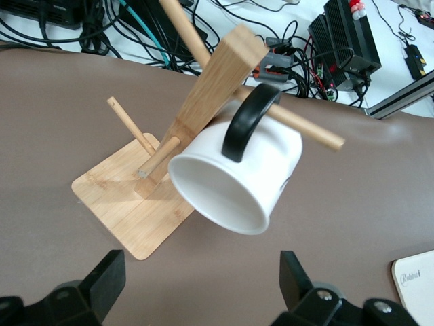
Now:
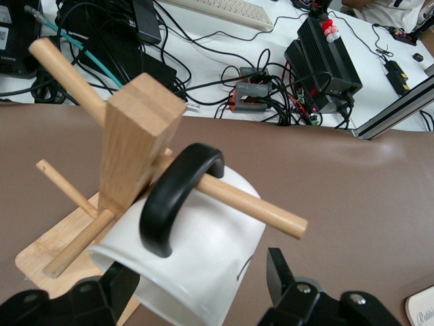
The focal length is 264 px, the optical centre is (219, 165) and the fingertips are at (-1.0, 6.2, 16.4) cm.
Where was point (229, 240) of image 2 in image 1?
[279, 157]
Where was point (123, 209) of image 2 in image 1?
[192, 135]
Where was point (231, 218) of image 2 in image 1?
[280, 143]
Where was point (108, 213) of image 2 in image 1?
[176, 139]
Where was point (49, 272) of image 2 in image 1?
[142, 171]
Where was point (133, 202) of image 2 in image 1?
[204, 128]
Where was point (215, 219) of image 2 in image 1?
[270, 142]
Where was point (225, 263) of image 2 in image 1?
[275, 173]
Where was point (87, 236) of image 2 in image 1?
[162, 154]
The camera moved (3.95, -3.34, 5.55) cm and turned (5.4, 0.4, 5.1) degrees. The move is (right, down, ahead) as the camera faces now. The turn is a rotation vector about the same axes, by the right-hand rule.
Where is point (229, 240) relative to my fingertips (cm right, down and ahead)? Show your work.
In image 1: (279, 157)
Lens distortion: small
Without the rotation = (279, 157) rotated by (-5.4, -0.4, -5.1) degrees = (277, 177)
Shift in y = 177 - 240 = -63 px
Pixels from centre = 177 - 165 = 12 px
Depth = (focal length × move down - pixels from centre × move ahead) / shift = (264 × (-3.34) - 12 × 5.55) / (-63) = (-881.76 - 66.6) / (-63) = -948.36 / (-63) = 15.1 cm
Right of the camera = (x - centre x) × depth / focal length = (229 - 219) × 15.1 / 264 = 0.6 cm
Down from the camera = (y - centre y) × depth / focal length = (240 - 165) × 15.1 / 264 = 4.3 cm
From the fingertips = (right, down, depth) - fingertips = (0.6, 4.3, 15.1) - (-1.0, 6.2, 16.4) = (1.6, -1.9, -1.3) cm
Between the fingers? no
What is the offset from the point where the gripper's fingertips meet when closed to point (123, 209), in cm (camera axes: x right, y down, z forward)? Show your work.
In image 1: (192, 135)
Lens distortion: small
Without the rotation = (192, 135) rotated by (-5.4, -0.4, -5.1) degrees = (189, 163)
Shift in x = 189 - 123 = 66 px
Pixels from centre = 189 - 219 = -30 px
Depth = (focal length × move right - pixels from centre × move ahead) / shift = (264 × 3.95 - (-30) × 5.55) / 66 = (1042.8 - (-166.5)) / 66 = 1209.3 / 66 = 18.3 cm
Right of the camera = (x - centre x) × depth / focal length = (123 - 219) × 18.3 / 264 = -6.7 cm
Down from the camera = (y - centre y) × depth / focal length = (209 - 165) × 18.3 / 264 = 3.1 cm
From the fingertips = (right, down, depth) - fingertips = (-6.7, 3.1, 18.3) - (-1.0, 6.2, 16.4) = (-5.7, -3.1, 1.9) cm
Between the fingers? no
